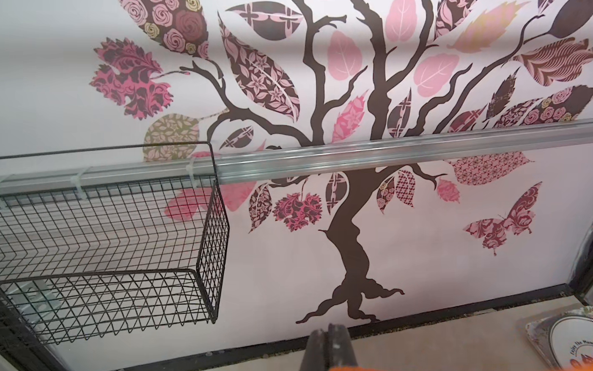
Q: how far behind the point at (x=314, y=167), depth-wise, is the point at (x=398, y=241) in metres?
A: About 0.147 metres
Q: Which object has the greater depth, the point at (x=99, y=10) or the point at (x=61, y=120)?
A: The point at (x=61, y=120)
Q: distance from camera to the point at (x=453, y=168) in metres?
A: About 0.486 metres
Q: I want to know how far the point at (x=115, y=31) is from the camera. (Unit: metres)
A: About 0.321 metres
